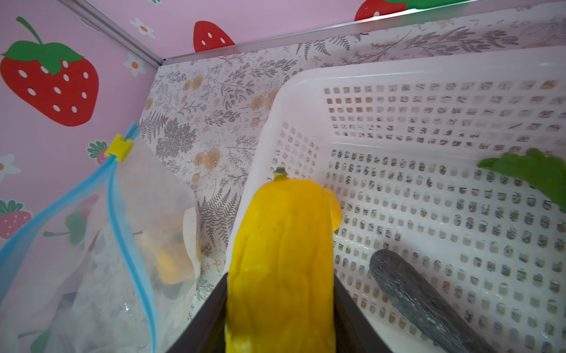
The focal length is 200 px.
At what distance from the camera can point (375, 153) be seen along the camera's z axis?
26.0cm

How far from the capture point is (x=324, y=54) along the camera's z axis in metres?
0.340

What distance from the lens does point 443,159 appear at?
0.223 meters

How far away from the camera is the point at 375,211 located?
0.815ft

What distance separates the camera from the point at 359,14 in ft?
1.086

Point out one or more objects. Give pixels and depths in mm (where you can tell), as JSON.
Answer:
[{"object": "yellow slider", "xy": [119, 148], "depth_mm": 119}, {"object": "white basket", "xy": [276, 128], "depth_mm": 224}, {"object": "zip-top bag", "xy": [91, 259]}, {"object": "green leaf", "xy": [533, 174]}]

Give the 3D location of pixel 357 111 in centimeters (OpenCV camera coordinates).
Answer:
(8.8, -6.4, 22.6)

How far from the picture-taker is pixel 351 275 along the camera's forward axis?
242 millimetres

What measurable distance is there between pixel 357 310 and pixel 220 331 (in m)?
0.049

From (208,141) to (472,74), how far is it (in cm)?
41.7

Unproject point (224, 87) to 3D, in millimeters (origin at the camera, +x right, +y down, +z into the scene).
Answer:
(-126, -180, 450)

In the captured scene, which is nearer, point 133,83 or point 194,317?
point 194,317

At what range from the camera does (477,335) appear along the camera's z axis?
0.165 m

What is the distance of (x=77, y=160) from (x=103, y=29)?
35.3cm

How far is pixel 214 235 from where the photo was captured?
14.36 inches

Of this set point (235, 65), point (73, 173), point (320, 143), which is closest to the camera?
point (320, 143)

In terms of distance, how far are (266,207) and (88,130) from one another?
2.441 feet

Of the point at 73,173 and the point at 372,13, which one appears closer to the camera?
the point at 372,13
